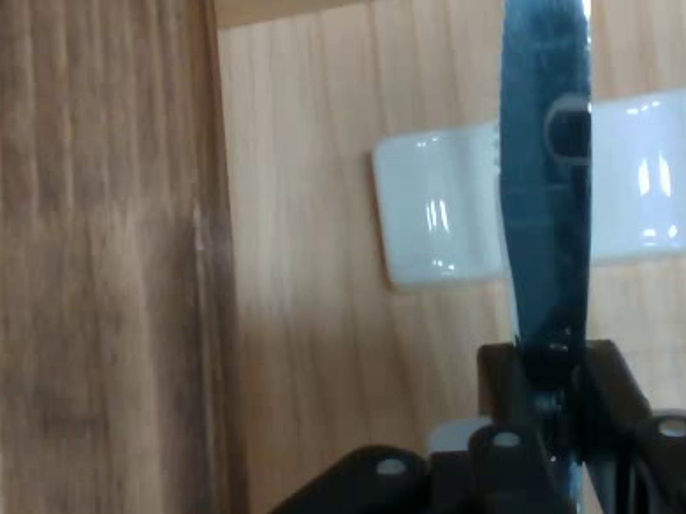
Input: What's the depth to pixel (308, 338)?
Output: 31.7 cm.
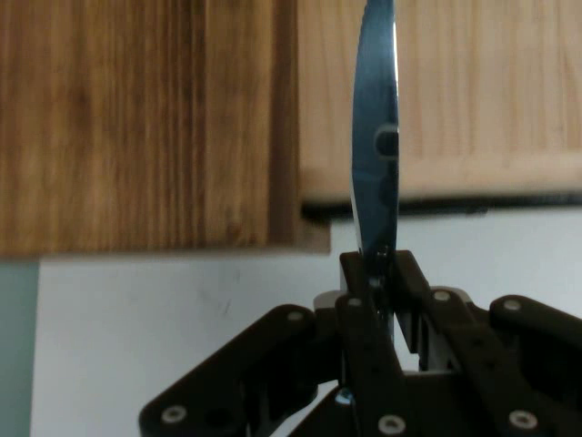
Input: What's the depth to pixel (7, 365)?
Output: 44.8 cm.
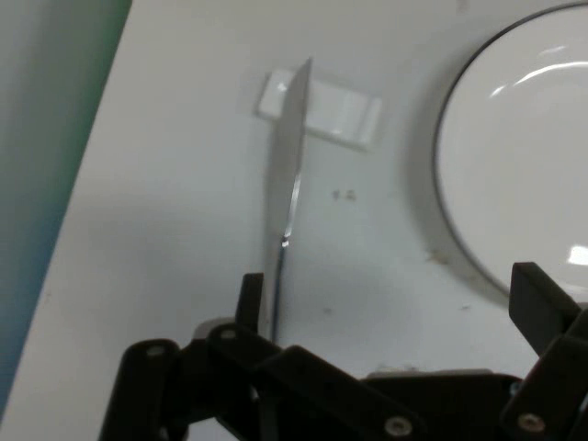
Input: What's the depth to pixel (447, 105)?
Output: 31.2 cm.
